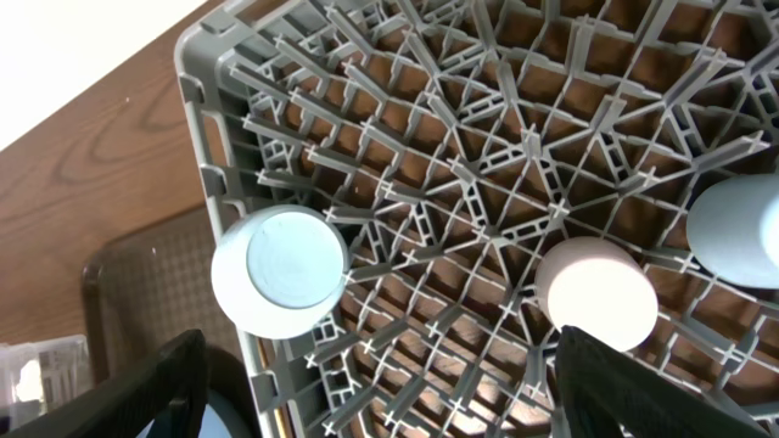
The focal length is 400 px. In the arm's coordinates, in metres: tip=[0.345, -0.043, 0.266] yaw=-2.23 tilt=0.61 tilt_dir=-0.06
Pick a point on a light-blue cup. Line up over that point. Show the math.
Light-blue cup: at (734, 212)
Where the gripper would land: (500, 277)
Offset right in the image ≈ 0.139 m
Offset up in the image ≈ 0.047 m
Image right, in the arm's axes = (cos(yaw), sin(yaw)) = (cos(-2.23), sin(-2.23)) = (-0.612, -0.790)
Image up, in the arm's axes = (-sin(yaw), cos(yaw)) = (0.790, -0.612)
Move = offset right × image right + offset up × image up = 0.139 × (-0.612, -0.790) + 0.047 × (0.790, -0.612) = (-0.048, -0.139) m
Goal = tip + move = (0.345, -0.043) + (-0.048, -0.139) = (0.297, -0.182) m
Length of the move = √((-0.048)² + (-0.139)²) = 0.147 m
Lined up already (within 0.02 m)? 0.147 ≥ 0.02, so no
